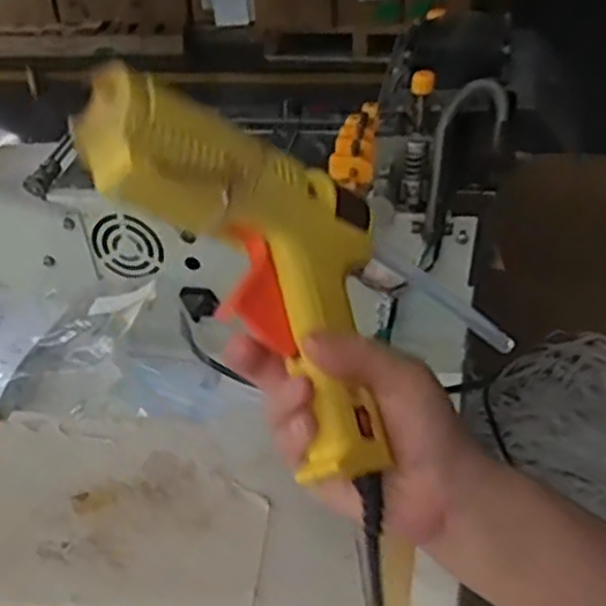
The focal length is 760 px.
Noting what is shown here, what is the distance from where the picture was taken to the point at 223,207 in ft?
1.106

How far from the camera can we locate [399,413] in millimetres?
353

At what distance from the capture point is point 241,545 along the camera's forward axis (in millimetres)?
515

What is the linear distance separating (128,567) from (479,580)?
9.69 inches

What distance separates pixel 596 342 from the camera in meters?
1.406

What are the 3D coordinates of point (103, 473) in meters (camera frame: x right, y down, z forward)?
(-0.157, 0.134, 0.572)

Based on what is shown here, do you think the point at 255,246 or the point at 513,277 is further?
the point at 513,277

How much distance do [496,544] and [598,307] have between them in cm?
106.9

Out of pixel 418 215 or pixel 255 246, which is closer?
pixel 255 246

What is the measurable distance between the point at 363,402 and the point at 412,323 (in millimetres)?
388

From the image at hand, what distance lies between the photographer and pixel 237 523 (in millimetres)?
530

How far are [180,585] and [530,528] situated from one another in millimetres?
235

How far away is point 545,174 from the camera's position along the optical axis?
1096mm

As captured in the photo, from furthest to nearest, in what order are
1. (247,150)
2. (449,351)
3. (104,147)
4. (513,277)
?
1. (513,277)
2. (449,351)
3. (247,150)
4. (104,147)

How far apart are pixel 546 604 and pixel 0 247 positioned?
2.032ft

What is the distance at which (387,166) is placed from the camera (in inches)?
25.50

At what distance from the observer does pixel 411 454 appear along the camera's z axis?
355 millimetres

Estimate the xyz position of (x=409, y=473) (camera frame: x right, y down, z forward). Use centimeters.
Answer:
(4.9, 8.0, 35.5)

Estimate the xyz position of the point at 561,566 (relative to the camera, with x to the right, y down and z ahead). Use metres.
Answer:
(0.127, 0.131, 0.379)

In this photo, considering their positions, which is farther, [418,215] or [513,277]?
[513,277]

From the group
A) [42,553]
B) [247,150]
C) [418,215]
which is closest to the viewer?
[247,150]

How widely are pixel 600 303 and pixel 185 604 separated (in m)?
1.067

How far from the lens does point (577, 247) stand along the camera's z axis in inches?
48.73
